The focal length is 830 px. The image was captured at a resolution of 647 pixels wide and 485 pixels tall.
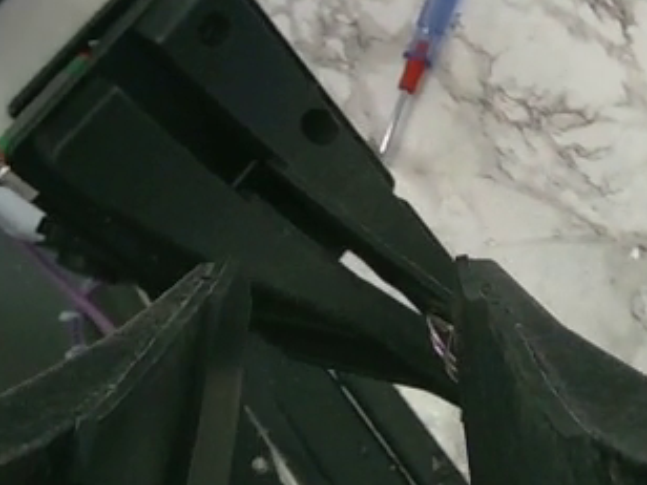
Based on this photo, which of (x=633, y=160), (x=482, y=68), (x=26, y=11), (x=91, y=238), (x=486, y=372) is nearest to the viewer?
(x=486, y=372)

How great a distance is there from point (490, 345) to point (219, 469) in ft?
0.160

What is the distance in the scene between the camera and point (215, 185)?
18.1 cm

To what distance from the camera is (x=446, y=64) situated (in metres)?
0.626

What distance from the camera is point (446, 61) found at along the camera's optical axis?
0.627 meters

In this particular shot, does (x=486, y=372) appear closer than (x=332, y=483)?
Yes

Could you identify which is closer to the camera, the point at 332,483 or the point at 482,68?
the point at 332,483

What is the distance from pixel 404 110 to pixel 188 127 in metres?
0.459

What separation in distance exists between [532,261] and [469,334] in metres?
0.433

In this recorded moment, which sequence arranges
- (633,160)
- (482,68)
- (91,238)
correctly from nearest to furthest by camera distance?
(91,238) < (633,160) < (482,68)

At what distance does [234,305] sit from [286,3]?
624mm

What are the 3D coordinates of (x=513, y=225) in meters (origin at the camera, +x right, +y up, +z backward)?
(0.131, 0.012, -0.561)

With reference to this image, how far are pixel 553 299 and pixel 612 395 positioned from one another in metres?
0.471

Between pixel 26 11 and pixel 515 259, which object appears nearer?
pixel 26 11

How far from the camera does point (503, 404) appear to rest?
0.095 metres

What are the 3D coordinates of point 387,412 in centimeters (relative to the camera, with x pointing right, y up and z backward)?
(4.4, -11.4, -56.6)

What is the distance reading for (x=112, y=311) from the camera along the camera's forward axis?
69.5 cm

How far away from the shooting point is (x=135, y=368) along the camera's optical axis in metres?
0.095

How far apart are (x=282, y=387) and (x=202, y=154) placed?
0.436 meters

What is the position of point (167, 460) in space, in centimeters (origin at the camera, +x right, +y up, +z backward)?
(-1.8, -2.5, -10.0)

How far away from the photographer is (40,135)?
17.1 cm

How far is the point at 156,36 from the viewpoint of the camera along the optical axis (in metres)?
0.170

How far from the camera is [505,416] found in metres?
0.096
